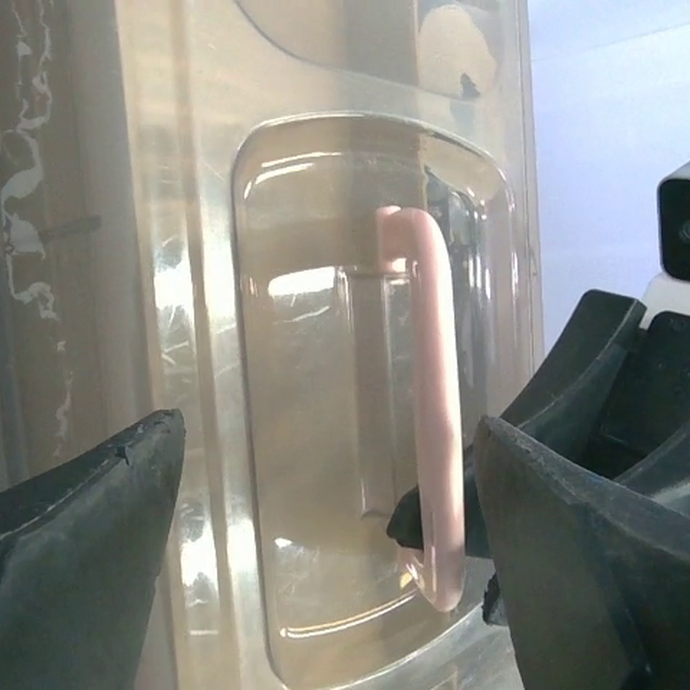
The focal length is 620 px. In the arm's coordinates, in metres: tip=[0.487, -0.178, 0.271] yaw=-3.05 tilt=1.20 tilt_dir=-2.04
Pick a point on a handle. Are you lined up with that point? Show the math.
Handle: at (437, 495)
Spot straight below the gripper: (197, 416)
Error right in the picture ≈ 0.040 m
Error up in the picture ≈ -0.022 m
Picture right, in the arm's axes = (cos(yaw), sin(yaw)) = (cos(-3.05), sin(-3.05)) = (-0.996, -0.091)
Picture up, in the arm's axes = (-sin(yaw), cos(yaw)) = (0.091, -0.996)
Move = error right × picture right + error up × picture up = 0.040 × (-0.996, -0.091) + (-0.022) × (0.091, -0.996) = (-0.042, 0.018) m
Target = tip + move = (0.487, -0.178) + (-0.042, 0.018) = (0.445, -0.160) m
Length of the move = √((-0.042)² + 0.018²) = 0.046 m
Lined up (within 0.02 m)? 0.046 ≥ 0.02, so no
